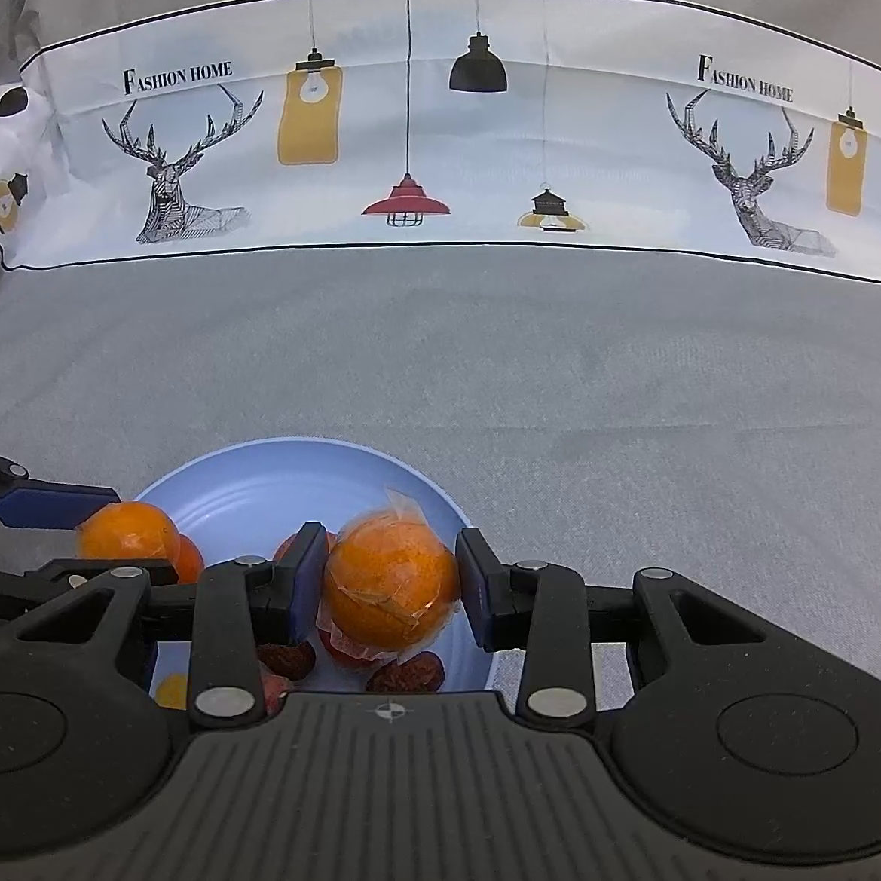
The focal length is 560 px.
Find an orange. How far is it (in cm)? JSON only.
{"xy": [390, 583], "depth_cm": 11.9}
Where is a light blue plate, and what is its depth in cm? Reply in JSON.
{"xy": [240, 498], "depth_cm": 29.1}
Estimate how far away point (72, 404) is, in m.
0.359
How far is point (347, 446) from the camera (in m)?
0.289
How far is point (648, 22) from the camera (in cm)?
42.5
